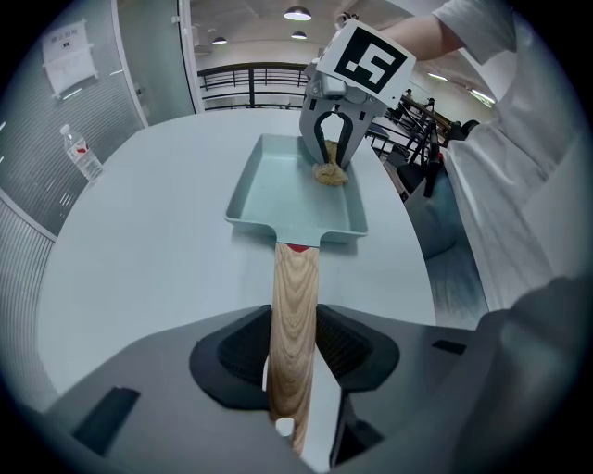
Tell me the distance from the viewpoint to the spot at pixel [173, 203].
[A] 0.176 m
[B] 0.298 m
A
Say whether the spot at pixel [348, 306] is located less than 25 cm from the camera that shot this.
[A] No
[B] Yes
B
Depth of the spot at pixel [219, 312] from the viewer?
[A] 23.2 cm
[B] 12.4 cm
B
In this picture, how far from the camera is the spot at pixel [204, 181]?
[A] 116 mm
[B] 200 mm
B
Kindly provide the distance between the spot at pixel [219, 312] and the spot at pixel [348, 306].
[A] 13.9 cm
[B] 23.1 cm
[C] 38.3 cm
A
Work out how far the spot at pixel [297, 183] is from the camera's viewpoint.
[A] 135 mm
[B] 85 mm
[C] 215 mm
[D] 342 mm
C
